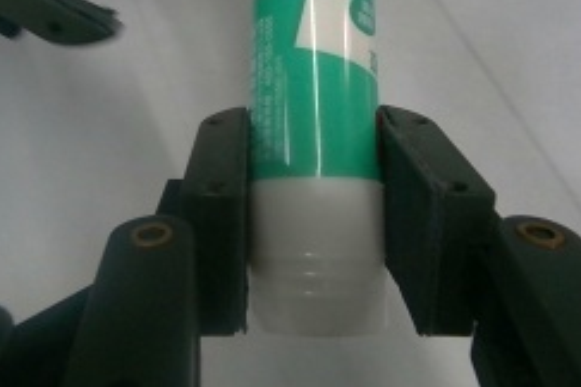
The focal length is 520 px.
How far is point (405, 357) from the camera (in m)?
0.137
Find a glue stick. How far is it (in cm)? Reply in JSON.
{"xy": [314, 180], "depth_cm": 7.4}
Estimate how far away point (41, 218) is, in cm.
17.5
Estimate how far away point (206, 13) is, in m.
0.185
